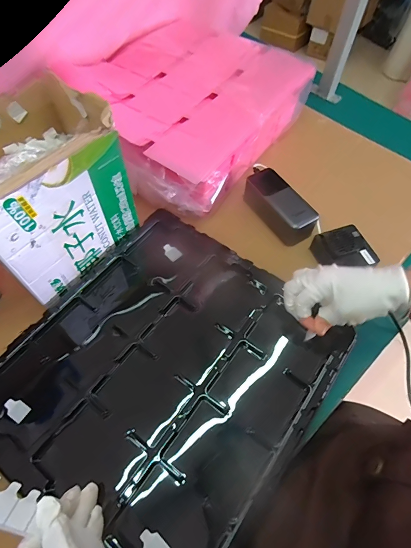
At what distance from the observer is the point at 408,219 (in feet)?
1.88

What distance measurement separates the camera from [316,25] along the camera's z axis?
2.02m

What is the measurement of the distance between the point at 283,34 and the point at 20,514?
2656mm

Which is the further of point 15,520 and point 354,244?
point 354,244

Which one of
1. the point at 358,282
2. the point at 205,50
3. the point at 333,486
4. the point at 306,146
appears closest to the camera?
the point at 333,486

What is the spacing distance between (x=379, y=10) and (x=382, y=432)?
2.59 metres

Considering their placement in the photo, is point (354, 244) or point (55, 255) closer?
point (55, 255)

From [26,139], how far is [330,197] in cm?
51.3

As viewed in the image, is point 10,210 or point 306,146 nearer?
point 10,210

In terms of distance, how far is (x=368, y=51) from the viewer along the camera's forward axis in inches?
81.02

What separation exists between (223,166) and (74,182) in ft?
0.81

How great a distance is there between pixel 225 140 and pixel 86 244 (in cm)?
25.5

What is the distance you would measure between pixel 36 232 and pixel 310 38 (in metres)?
2.39

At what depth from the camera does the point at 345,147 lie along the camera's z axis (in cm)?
65.6

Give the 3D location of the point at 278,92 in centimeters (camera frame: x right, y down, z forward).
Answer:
(13.2, -32.9, 60.9)

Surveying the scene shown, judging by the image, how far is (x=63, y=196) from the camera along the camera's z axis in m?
0.37

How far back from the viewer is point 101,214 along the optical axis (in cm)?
43.6

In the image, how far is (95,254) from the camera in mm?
472

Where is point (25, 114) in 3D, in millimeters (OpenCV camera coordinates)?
(-226, -200, 422)

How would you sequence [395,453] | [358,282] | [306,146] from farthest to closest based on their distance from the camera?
[306,146], [358,282], [395,453]

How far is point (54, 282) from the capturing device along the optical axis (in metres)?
0.44

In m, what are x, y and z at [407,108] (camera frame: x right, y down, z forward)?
(1.129, -0.924, 1.883)

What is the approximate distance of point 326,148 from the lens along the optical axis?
662 mm
